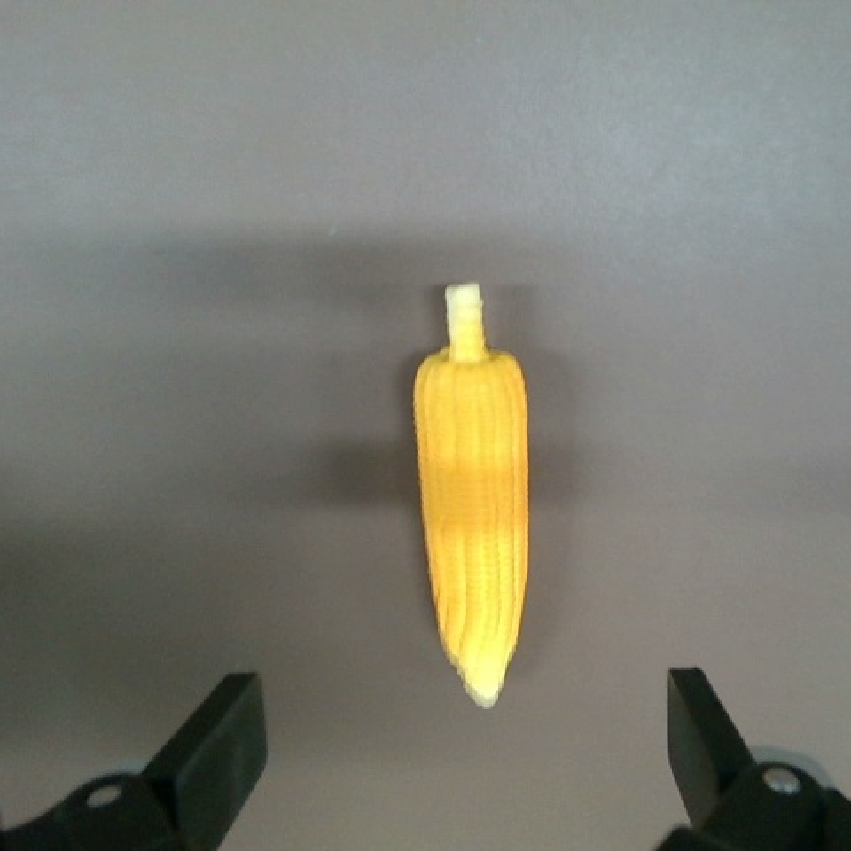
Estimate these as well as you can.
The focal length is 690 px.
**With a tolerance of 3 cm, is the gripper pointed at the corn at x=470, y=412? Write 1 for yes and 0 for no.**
0

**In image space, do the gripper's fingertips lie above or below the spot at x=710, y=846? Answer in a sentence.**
In the 2D image, the gripper's fingertips are above the spot at x=710, y=846.

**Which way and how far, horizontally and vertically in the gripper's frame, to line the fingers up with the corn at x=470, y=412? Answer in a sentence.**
It's 0.6 cm to the left and 5.2 cm up in the gripper's frame.

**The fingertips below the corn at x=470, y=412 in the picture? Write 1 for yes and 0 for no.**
1.

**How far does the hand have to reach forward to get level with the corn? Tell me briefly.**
12.9 cm along the approach axis.

